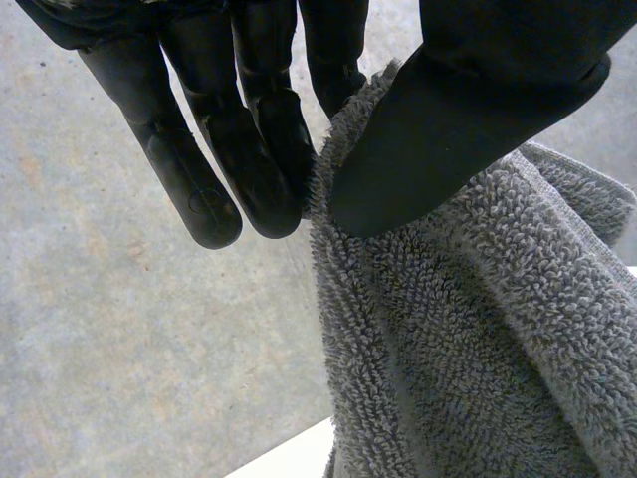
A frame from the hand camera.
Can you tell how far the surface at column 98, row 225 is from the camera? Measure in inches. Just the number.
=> 25
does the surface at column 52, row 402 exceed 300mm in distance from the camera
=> yes
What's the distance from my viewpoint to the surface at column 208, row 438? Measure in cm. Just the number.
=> 66
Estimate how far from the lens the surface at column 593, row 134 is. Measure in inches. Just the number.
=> 37
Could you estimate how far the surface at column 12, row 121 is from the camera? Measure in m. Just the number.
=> 0.61
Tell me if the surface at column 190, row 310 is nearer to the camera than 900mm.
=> yes
